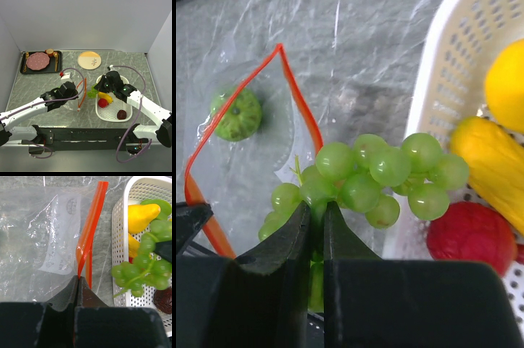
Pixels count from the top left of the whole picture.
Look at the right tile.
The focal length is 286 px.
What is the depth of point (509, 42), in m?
0.234
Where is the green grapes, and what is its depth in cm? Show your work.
Location: (375, 174)
Edges: (369, 167), (410, 167)
Size in pixels = 410 − 369 = 41 px
Actual size ≈ 1.8 cm
Distance from the camera = focal length × actual size ÷ size in pixels = 286 × 1.8 ÷ 41 = 12.6 cm
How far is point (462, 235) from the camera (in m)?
0.213
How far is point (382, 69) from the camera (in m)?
0.304
